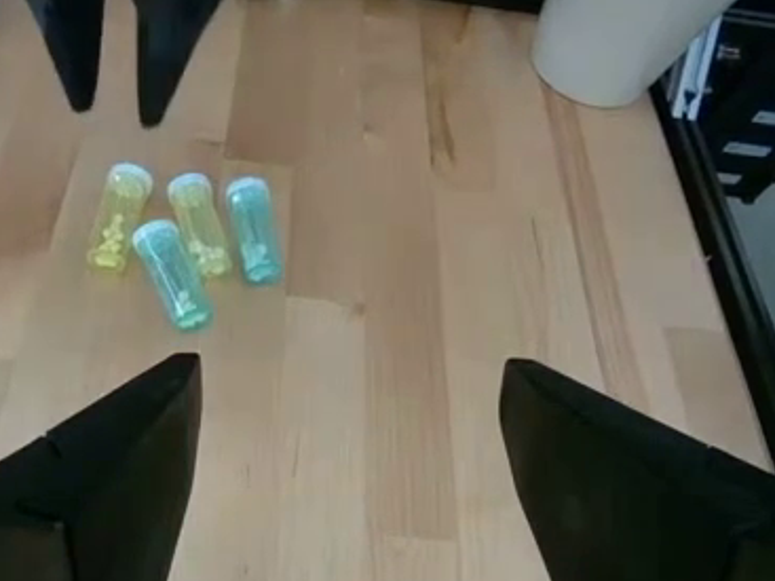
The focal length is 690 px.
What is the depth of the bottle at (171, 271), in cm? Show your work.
True size ~ 6.7 cm
Edges: (148, 222), (200, 329)
Apparent size = sqrt((200 - 148)**2 + (329 - 222)**2) = 119 px
Depth = focal length * true size / apparent size = 690 * 6.7 / 119 = 38.8 cm
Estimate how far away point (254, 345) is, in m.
0.38
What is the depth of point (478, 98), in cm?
51.8
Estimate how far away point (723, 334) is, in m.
0.43
